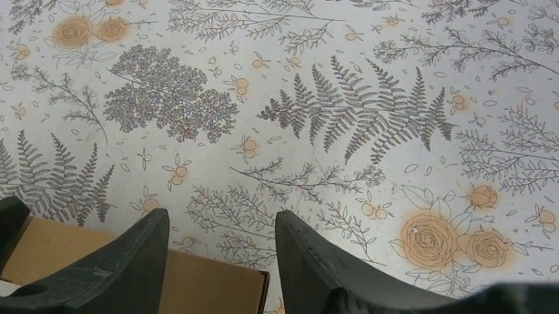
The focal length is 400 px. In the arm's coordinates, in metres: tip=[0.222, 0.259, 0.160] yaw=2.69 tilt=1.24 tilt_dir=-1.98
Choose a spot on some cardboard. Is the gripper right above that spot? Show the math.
Cardboard: pixel (215, 291)
Going straight down, the gripper lands at: (244, 268)
Gap right in the picture: about -0.005 m
Gap up in the picture: about -0.026 m
Picture right, in the arm's axes = (cos(yaw), sin(yaw)) = (cos(2.69), sin(2.69)) = (-0.900, 0.436)
Picture up, in the arm's axes = (-sin(yaw), cos(yaw)) = (-0.436, -0.900)
Move = gap right * picture right + gap up * picture up = -0.005 * (-0.900, 0.436) + (-0.026) * (-0.436, -0.900) = (0.016, 0.021) m
Target = tip + move = (0.222, 0.259) + (0.016, 0.021) = (0.238, 0.280) m
Distance to move = sqrt(0.016^2 + 0.021^2) = 0.026 m
Lined up (within 0.02 m)? 0.026 >= 0.02, so no
